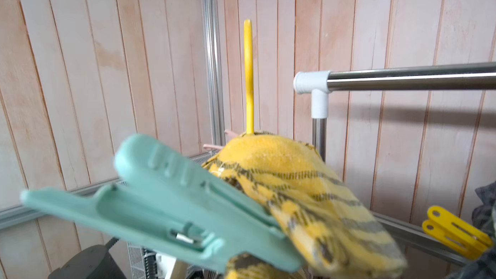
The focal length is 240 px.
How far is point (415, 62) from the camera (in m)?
0.445
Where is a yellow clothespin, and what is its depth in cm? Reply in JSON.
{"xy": [469, 241], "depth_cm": 16.7}
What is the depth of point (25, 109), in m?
0.516
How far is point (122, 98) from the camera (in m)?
0.645
